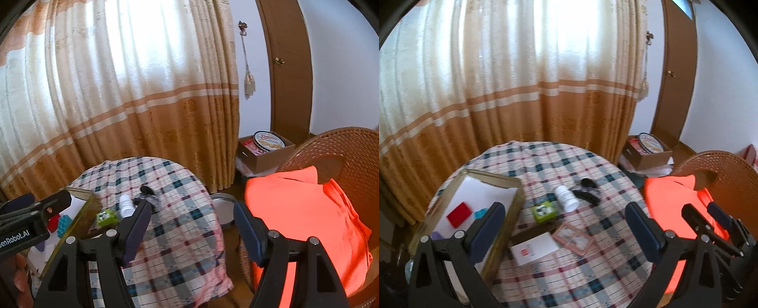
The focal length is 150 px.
The orange garment @ <300, 215> is how far from the camera in cm? -> 34.3
In this photo, does the spot at <197, 240> lie less than 12 centimetres from the point the shot was taken from? -> no
From where this photo was taken, how far away is the bottle @ <126, 205> in cm? -> 29.4
From this vantage point, how far off is the metal basin @ <221, 207> in cm? -> 95.4
which is deeper the round table @ <180, 240> or the cardboard box @ <264, 156> -> cardboard box
Of the spot at <69, 226> and the spot at <107, 171>, is the latter farther from the camera? -> yes
What's the distance to the spot at <299, 173> from the camera position in cm? -> 43.9
Compute the depth of the spot at <180, 74> in camera coordinates. Report lengths in cm. -> 72.3
